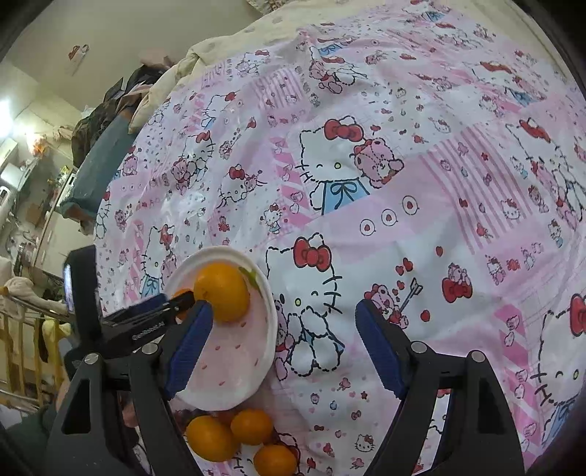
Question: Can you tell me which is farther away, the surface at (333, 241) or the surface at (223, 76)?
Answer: The surface at (223, 76)

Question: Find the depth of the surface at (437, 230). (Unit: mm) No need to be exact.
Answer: Around 154mm

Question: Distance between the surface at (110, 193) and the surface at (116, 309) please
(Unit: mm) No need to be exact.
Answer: Around 276mm

